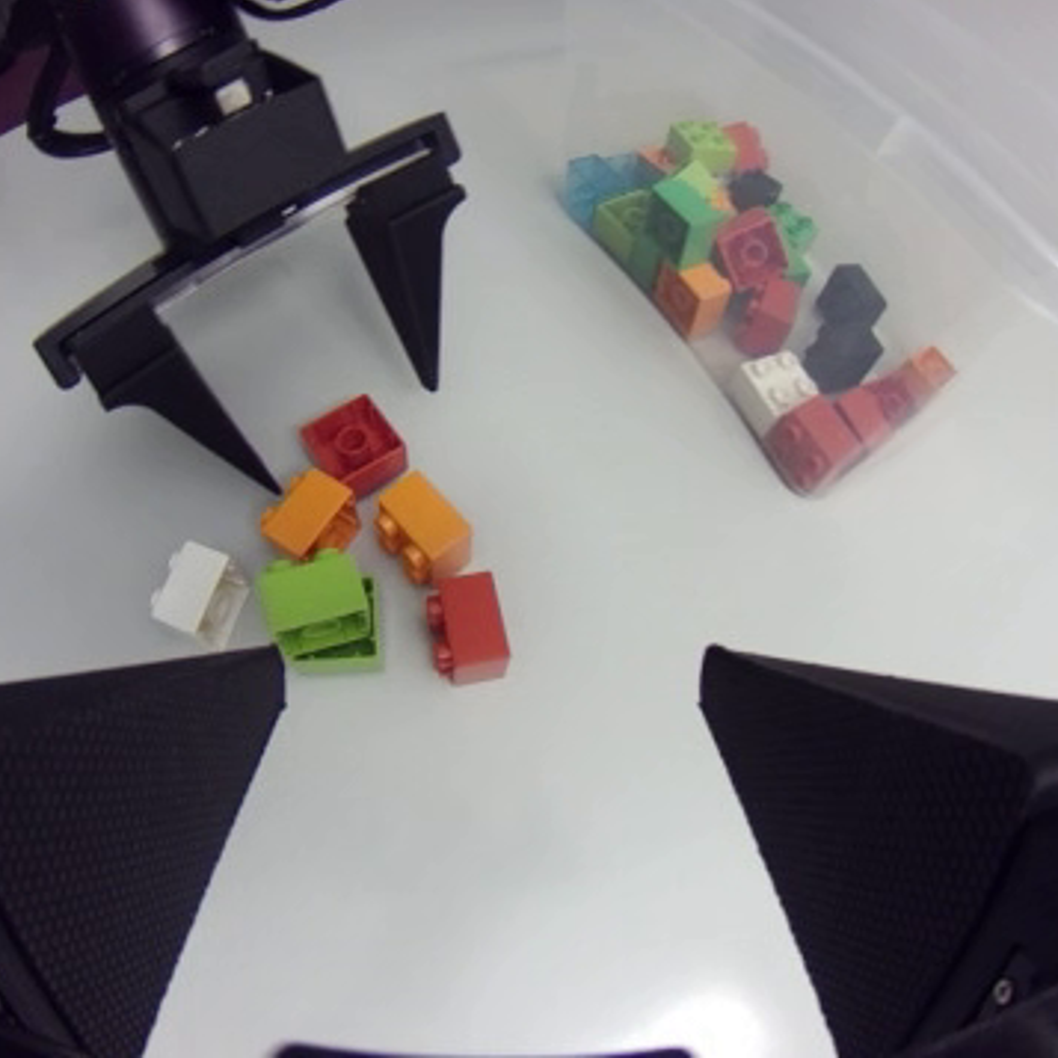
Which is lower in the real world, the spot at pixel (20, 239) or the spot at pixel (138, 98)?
spot at pixel (20, 239)
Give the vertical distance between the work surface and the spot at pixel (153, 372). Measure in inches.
3.4
